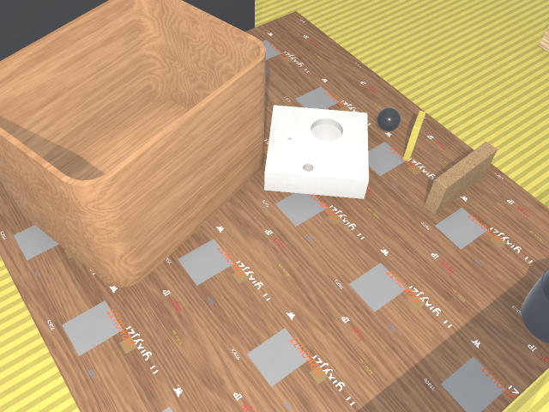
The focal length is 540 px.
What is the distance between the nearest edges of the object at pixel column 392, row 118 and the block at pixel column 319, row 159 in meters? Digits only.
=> 0.022
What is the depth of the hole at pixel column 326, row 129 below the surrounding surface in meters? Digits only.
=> 0.012
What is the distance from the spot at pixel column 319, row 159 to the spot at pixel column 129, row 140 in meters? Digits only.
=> 0.308
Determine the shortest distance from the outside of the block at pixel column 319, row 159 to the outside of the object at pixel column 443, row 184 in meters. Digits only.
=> 0.090
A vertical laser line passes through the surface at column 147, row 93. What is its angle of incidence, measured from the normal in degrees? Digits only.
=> 90
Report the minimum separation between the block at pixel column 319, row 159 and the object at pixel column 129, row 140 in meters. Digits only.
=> 0.007
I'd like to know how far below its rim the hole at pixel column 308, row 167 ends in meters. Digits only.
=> 0.015
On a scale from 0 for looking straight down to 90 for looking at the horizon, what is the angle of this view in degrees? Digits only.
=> 38
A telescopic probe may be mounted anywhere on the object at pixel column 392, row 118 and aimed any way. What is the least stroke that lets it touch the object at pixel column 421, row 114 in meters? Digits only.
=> 0.028
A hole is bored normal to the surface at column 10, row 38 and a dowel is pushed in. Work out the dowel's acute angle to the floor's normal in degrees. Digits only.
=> 90
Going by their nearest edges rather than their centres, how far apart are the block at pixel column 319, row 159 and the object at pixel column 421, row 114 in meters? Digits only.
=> 0.063
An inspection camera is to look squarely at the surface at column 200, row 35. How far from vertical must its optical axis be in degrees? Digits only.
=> 90
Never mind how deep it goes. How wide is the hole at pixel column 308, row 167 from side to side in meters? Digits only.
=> 0.015
